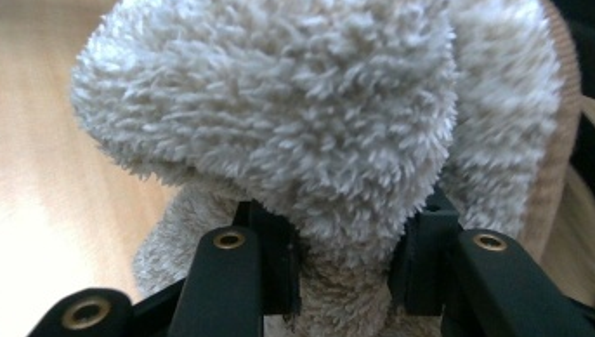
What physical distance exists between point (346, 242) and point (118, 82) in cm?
5.7

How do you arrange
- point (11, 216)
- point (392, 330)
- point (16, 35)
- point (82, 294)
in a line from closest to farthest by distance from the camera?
point (82, 294) → point (392, 330) → point (11, 216) → point (16, 35)

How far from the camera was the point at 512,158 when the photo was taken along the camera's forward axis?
0.09m

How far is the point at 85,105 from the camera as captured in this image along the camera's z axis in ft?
0.25

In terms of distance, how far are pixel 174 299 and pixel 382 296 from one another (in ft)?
0.17

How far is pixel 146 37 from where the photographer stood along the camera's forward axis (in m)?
0.07

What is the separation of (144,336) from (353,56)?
0.198 feet

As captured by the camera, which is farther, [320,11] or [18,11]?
[18,11]

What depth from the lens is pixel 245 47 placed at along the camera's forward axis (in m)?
0.07

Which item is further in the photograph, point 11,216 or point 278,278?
point 11,216

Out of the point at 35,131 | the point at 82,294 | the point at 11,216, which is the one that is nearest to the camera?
the point at 82,294

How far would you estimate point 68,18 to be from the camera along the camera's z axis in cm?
24.0

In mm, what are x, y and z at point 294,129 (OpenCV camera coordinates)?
(-1, -7, 72)

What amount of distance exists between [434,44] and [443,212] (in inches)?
1.34

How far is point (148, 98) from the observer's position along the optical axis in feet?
0.24

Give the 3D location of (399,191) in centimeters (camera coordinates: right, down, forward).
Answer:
(2.1, 0.5, 7.8)

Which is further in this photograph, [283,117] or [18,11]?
[18,11]

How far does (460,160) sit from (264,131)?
54mm

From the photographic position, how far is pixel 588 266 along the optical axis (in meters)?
0.24

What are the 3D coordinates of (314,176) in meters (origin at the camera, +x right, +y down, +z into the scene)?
(0.003, 0.002, 0.074)

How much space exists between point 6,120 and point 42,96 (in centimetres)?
2.2

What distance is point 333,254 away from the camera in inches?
3.28

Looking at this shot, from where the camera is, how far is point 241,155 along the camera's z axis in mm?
74
